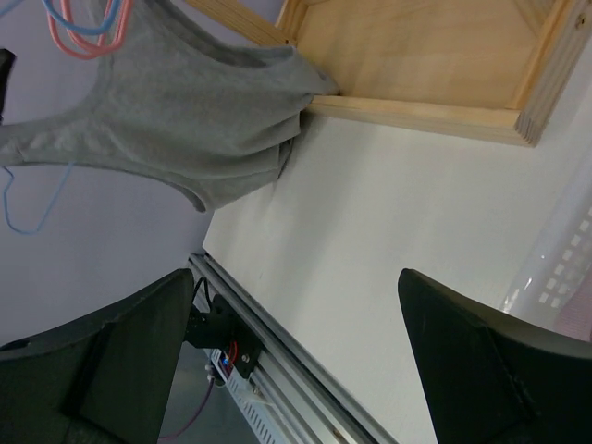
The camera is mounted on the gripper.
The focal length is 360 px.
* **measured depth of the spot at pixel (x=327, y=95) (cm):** 54
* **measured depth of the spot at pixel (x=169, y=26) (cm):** 45
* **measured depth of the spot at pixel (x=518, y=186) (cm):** 35
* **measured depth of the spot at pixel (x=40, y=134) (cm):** 43
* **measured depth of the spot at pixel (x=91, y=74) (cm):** 70
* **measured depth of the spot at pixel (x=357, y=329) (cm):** 46
